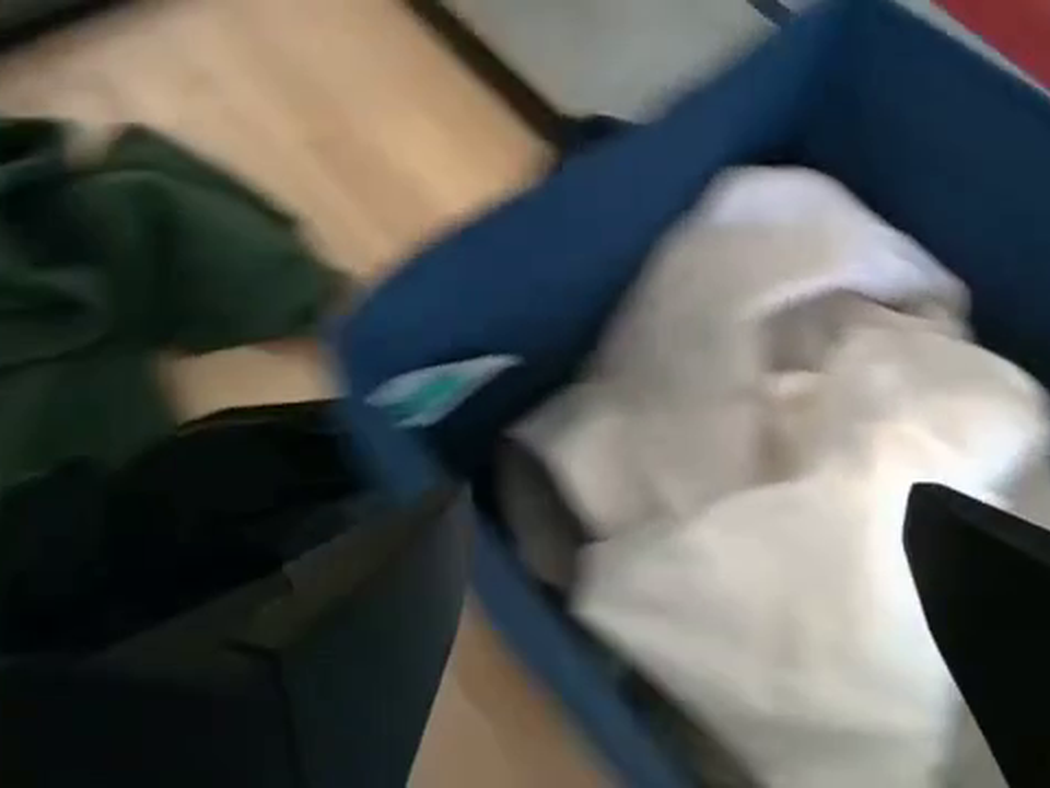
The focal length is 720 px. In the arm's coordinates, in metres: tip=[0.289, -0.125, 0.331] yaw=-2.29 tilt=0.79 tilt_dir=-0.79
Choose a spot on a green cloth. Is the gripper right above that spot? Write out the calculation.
Green cloth: pixel (130, 259)
Going straight down, the gripper lands at: (606, 665)
Offset right in the image: about -0.286 m
Offset up in the image: about 0.212 m
Image right, in the arm's axes = (cos(yaw), sin(yaw)) = (cos(-2.29), sin(-2.29)) = (-0.659, -0.752)
Image up, in the arm's axes = (-sin(yaw), cos(yaw)) = (0.752, -0.659)
Move = offset right * image right + offset up * image up = -0.286 * (-0.659, -0.752) + 0.212 * (0.752, -0.659) = (0.348, 0.075) m
Goal = tip + move = (0.289, -0.125) + (0.348, 0.075) = (0.637, -0.050) m
Distance to move = sqrt(0.348^2 + 0.075^2) = 0.356 m
Lined up (within 0.02 m)? 0.356 >= 0.02, so no
